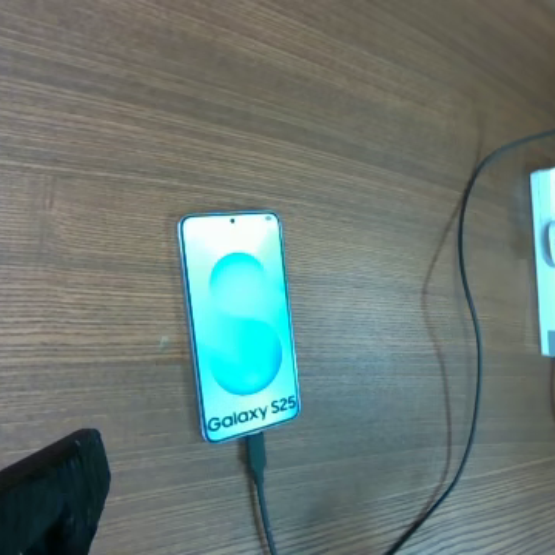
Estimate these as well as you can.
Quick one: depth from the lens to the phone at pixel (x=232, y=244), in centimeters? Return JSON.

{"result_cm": 32.8}

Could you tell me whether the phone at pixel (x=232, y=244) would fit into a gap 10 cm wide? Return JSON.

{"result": true}

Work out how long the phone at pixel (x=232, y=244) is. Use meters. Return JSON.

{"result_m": 0.146}

